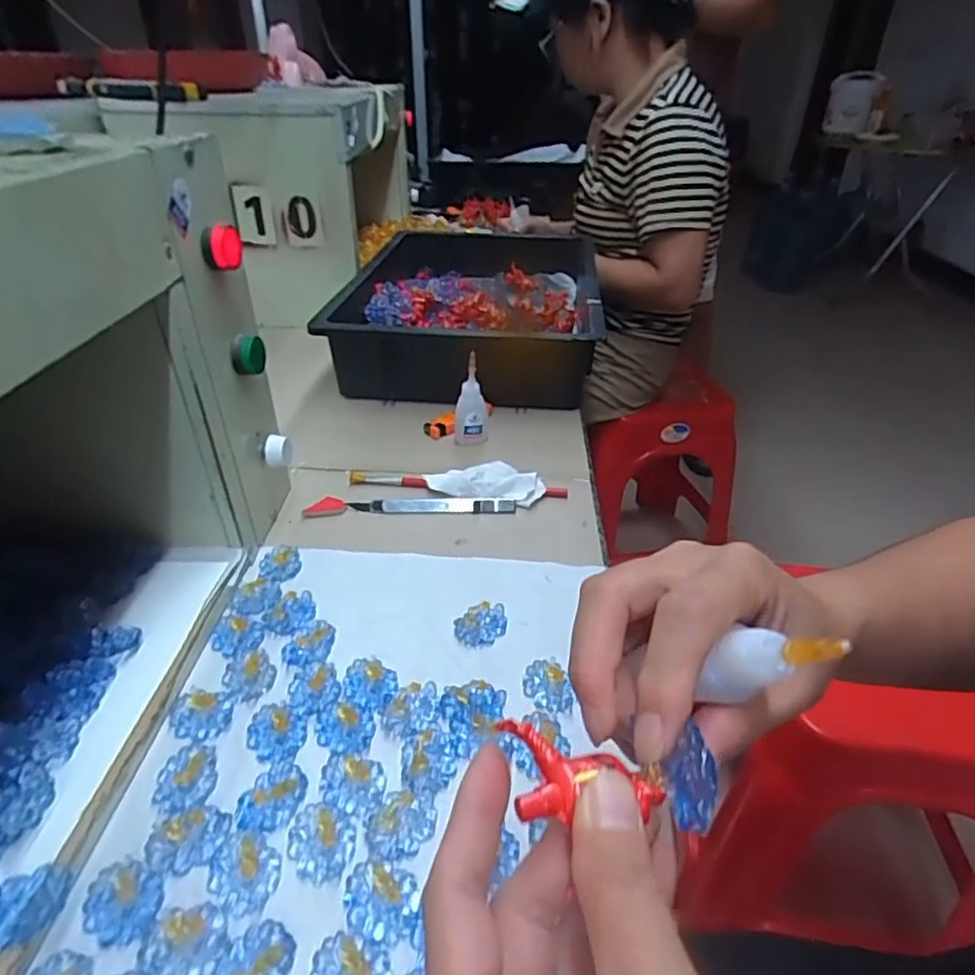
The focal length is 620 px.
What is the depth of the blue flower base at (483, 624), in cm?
42.2
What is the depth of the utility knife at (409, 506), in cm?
53.6
